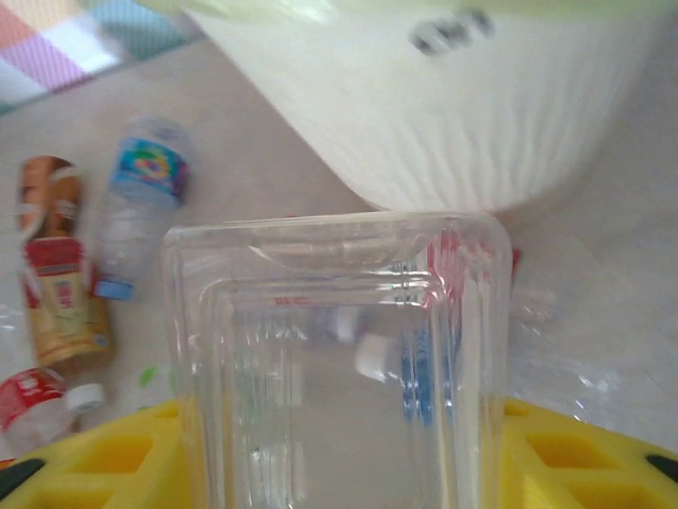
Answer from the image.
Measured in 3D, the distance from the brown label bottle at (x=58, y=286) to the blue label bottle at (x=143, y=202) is twelve centimetres.
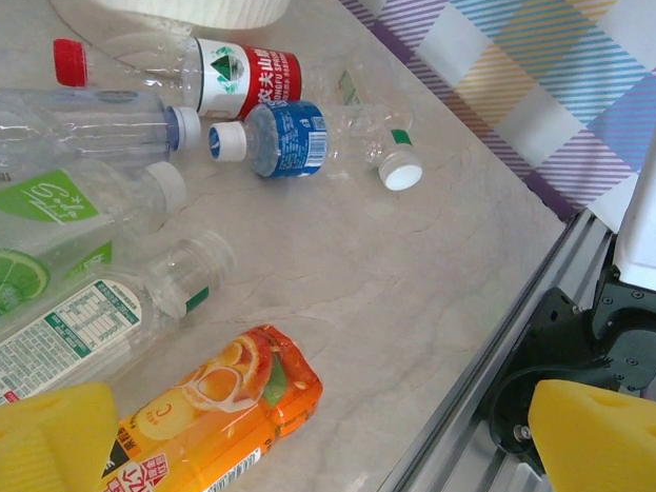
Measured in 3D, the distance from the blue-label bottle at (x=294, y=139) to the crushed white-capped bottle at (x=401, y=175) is twelve centimetres.
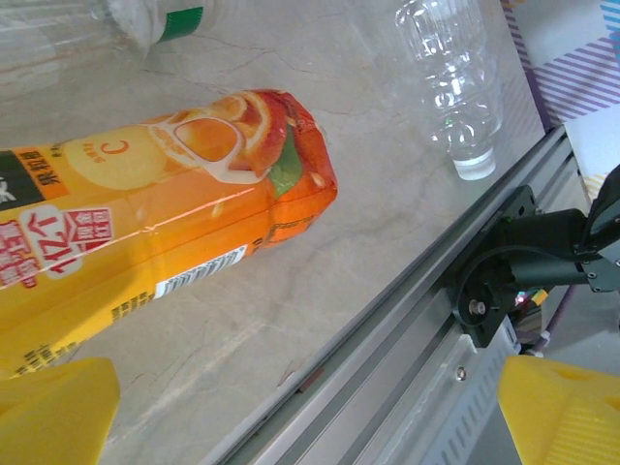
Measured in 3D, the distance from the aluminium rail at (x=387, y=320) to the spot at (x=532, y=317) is twenty-two centimetres.
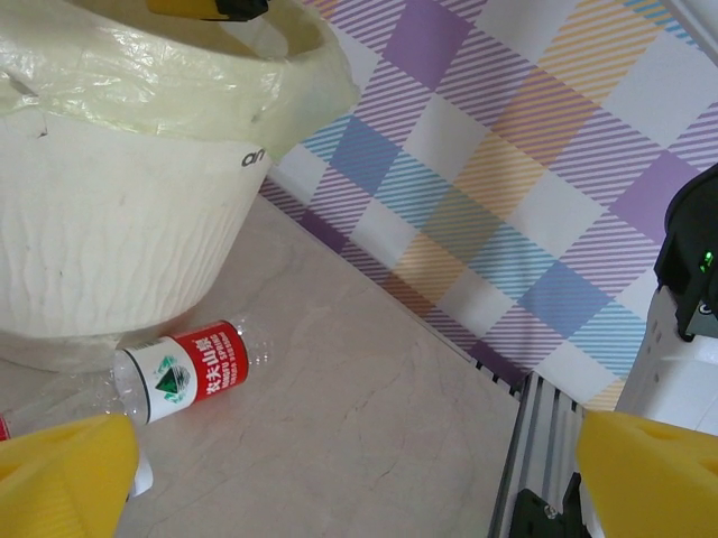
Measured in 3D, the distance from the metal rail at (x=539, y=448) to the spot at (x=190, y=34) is sixty-one centimetres.
